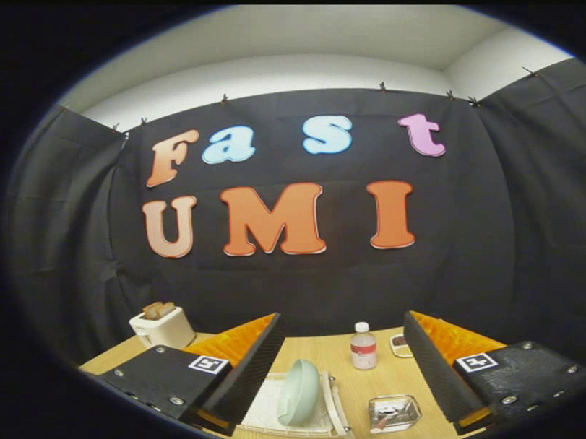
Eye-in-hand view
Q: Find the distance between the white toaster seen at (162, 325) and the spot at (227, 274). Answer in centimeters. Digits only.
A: 31.8
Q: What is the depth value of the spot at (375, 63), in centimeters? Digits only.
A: 90.8
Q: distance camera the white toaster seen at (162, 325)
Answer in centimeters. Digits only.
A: 58.2
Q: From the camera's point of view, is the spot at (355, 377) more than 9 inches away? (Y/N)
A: Y.
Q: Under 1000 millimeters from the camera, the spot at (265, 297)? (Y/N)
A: Y.
